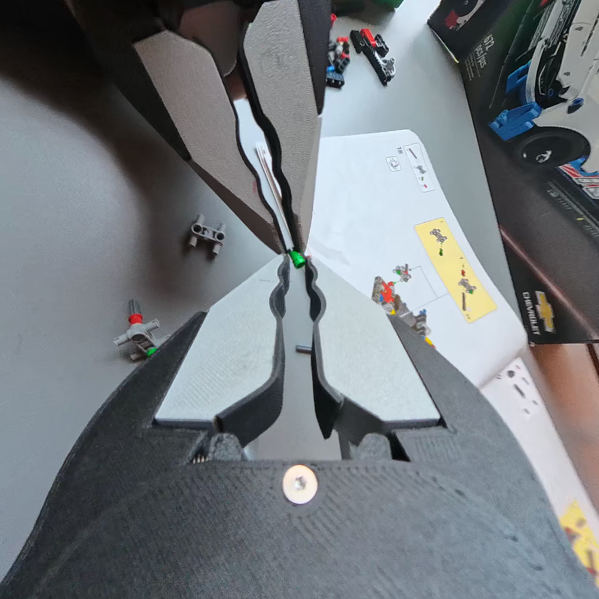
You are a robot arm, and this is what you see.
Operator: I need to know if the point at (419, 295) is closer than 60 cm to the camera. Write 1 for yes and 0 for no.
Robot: 1
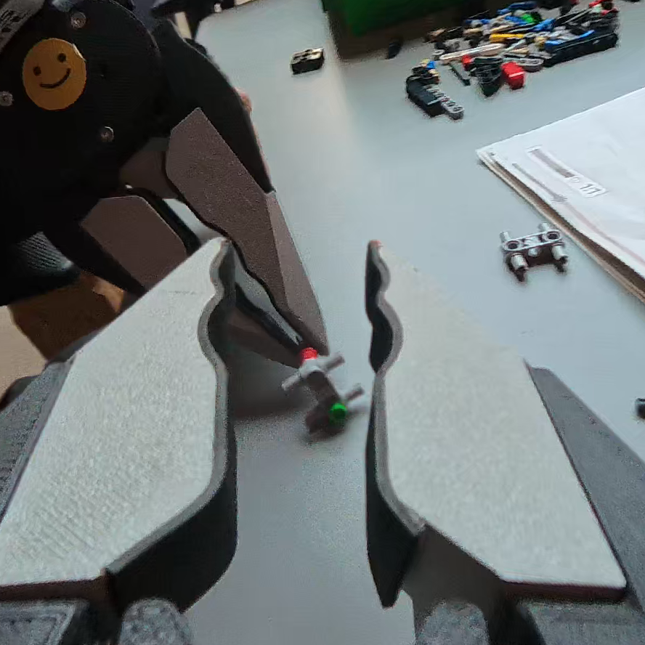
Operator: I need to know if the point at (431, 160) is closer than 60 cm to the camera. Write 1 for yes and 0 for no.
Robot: 1
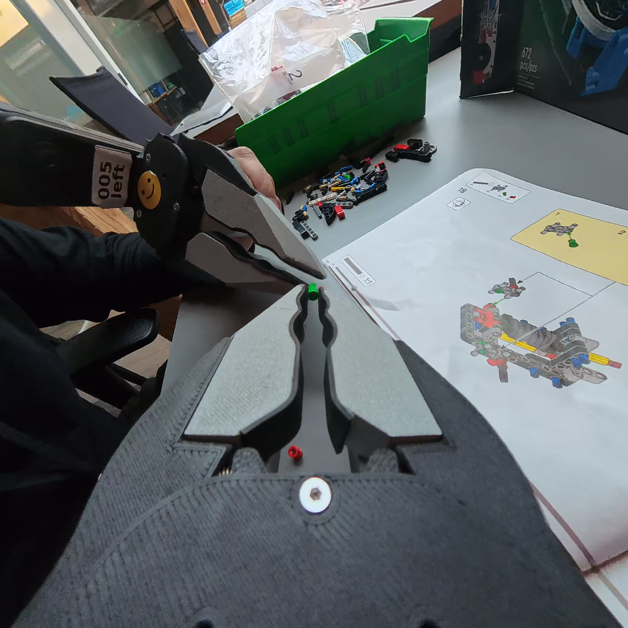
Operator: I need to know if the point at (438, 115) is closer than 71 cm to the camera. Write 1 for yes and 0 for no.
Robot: 1
